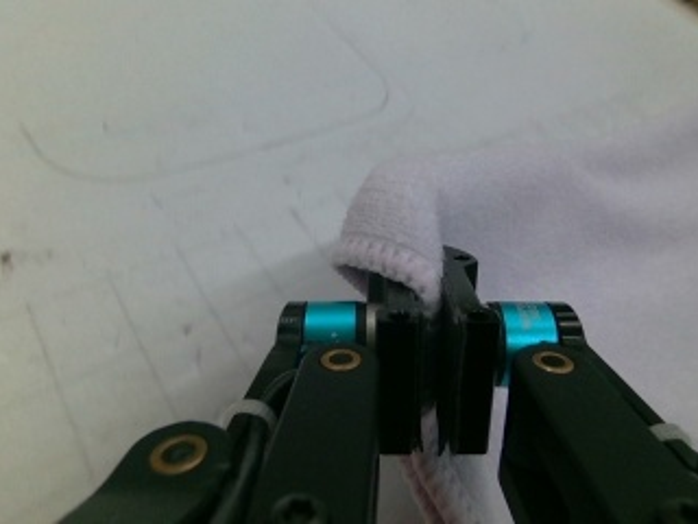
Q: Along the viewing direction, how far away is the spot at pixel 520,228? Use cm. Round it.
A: Close to 17 cm.
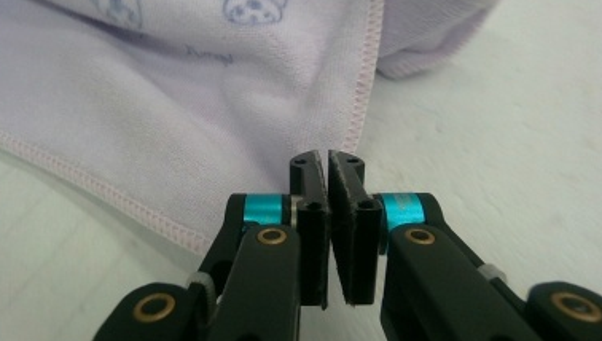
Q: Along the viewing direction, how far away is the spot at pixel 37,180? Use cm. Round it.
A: Close to 12 cm.
